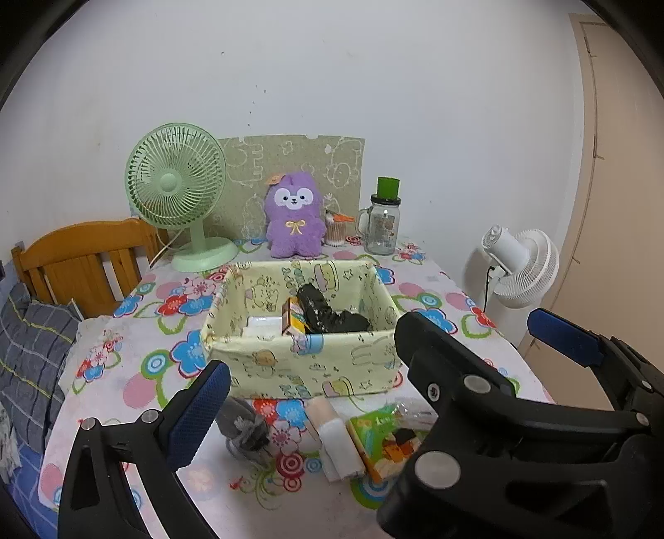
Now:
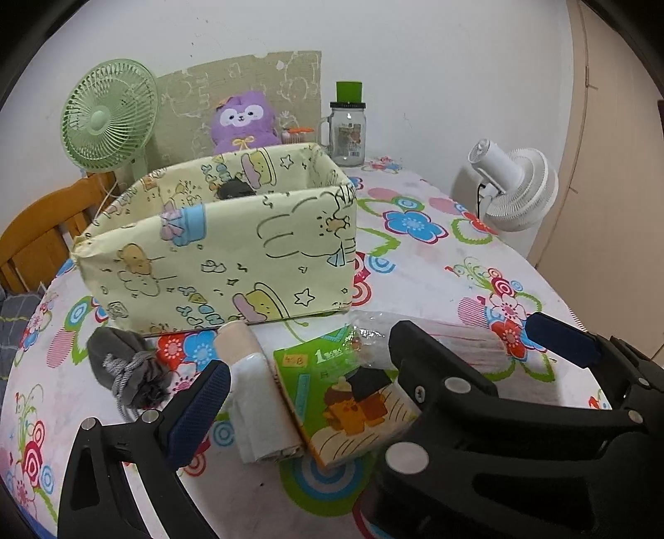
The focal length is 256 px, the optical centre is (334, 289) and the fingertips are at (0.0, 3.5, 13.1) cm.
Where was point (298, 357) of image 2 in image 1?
[366, 421]
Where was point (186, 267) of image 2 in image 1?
[299, 365]
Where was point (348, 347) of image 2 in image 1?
[393, 417]
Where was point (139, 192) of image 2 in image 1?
[231, 282]
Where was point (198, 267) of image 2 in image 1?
[307, 366]
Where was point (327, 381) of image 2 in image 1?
[382, 435]
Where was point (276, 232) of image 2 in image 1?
[361, 353]
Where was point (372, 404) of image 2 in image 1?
[406, 447]
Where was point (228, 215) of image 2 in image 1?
[337, 344]
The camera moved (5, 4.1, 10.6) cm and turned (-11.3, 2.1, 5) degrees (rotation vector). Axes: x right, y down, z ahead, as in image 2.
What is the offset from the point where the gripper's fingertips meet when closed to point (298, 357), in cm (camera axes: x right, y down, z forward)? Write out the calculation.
In image 1: (366, 421)
Lens distortion: too large to triangulate
Depth by eye: about 13.6 cm
Right of the camera = (x - centre x) * depth / focal length = (298 - 334) * 13.6 / 256 = -1.9 cm
Down from the camera = (y - centre y) * depth / focal length = (357 - 289) * 13.6 / 256 = 3.6 cm
Offset = (right, down, depth) - fingertips = (-1.9, 3.6, 13.6) - (0.0, 3.5, 13.1) = (-1.9, 0.1, 0.5) cm
Between the fingers? yes
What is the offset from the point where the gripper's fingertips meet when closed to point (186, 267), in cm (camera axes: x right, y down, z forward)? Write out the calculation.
In image 1: (299, 365)
Lens distortion: too large to triangulate
Depth by eye: about 13.2 cm
Right of the camera: about -8.7 cm
Down from the camera: about -1.3 cm
Offset = (right, down, depth) - fingertips = (-8.7, -1.3, 13.2) - (0.0, 3.5, 13.1) = (-8.7, -4.8, 0.1) cm
Between the fingers? no
